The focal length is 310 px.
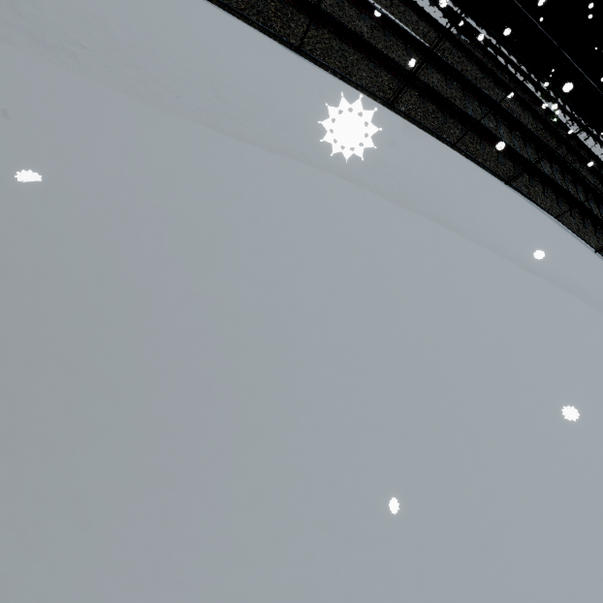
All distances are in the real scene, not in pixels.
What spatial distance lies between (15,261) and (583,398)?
6.90 m

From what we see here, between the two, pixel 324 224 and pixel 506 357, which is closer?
pixel 324 224

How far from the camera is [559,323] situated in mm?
5408

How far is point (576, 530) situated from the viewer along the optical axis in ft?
11.2

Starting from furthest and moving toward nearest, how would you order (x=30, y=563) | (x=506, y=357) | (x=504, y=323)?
(x=504, y=323) > (x=506, y=357) > (x=30, y=563)

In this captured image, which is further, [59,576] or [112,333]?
[112,333]

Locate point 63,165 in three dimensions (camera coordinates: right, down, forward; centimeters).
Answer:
(-181, -104, 236)

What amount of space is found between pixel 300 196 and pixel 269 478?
277 centimetres

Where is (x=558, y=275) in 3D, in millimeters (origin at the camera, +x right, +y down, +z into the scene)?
(5629, -564, 6772)

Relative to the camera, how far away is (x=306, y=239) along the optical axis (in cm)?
327

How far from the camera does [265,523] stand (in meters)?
2.04

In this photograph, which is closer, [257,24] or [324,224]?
[324,224]

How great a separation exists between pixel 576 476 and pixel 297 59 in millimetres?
7156

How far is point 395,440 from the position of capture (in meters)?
2.77

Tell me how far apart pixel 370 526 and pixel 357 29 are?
8643 mm

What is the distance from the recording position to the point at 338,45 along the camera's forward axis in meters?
5.74

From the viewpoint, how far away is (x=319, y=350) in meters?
2.78

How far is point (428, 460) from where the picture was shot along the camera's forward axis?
9.38ft

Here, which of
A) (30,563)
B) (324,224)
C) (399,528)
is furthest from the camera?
(324,224)

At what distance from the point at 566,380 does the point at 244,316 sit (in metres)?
5.08

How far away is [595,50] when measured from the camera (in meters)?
17.3

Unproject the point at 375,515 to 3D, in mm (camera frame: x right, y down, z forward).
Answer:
(574, 1656, 2409)

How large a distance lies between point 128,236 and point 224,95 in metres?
2.53
